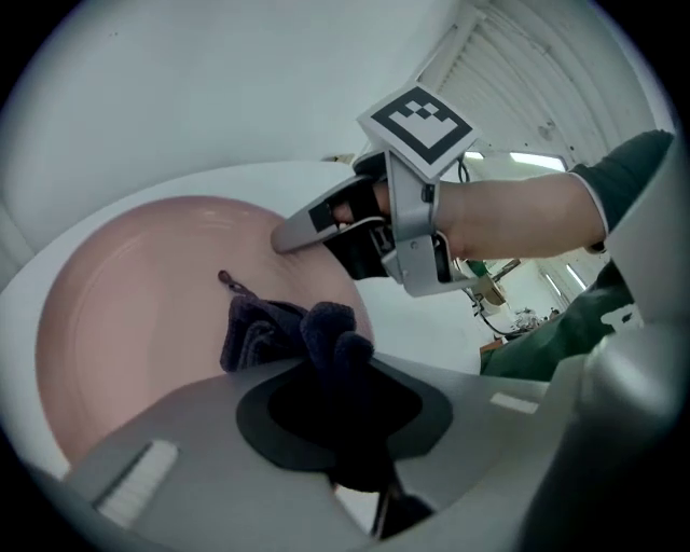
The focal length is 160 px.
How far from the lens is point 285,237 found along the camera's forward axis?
0.452 ft

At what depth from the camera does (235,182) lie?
222mm

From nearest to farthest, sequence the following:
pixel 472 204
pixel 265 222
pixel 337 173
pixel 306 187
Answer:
pixel 472 204 → pixel 265 222 → pixel 306 187 → pixel 337 173

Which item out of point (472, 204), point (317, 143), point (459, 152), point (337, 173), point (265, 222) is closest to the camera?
point (459, 152)

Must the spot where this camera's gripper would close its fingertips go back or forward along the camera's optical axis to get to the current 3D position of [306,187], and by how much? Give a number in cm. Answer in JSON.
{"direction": "forward", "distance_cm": 21.0}

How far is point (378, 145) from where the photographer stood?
8.6cm

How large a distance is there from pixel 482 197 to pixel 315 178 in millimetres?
359

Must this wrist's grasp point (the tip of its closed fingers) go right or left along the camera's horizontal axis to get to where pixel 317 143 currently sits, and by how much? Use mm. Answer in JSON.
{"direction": "left", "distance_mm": 110}

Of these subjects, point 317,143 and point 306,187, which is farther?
point 317,143

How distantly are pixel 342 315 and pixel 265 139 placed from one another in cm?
52.6

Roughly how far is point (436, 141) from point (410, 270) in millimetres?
89

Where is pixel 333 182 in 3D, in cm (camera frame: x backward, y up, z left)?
(-39.4, 24.0, 1.9)

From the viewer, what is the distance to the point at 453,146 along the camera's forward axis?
0.074 m

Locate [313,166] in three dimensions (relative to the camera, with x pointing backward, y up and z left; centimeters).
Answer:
(-39.2, 29.2, 7.5)

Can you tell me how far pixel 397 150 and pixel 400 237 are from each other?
55 mm

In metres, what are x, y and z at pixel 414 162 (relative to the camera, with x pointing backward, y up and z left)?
(-0.079, 0.065, -0.043)

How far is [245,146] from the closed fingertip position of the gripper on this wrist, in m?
0.499

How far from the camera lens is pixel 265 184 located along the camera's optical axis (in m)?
0.259

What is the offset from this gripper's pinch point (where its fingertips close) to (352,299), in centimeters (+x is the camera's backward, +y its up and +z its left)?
(-4.9, 2.8, -0.3)

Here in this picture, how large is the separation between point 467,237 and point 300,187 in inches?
12.20

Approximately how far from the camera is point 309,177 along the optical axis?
0.349m

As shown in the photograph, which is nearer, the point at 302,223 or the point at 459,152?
the point at 459,152

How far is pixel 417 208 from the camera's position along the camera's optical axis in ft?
0.291

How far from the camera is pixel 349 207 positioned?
11.5 centimetres

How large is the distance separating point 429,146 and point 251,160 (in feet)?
1.602

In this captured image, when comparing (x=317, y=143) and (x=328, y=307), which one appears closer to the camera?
(x=328, y=307)

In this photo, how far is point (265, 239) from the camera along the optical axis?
5.95 inches
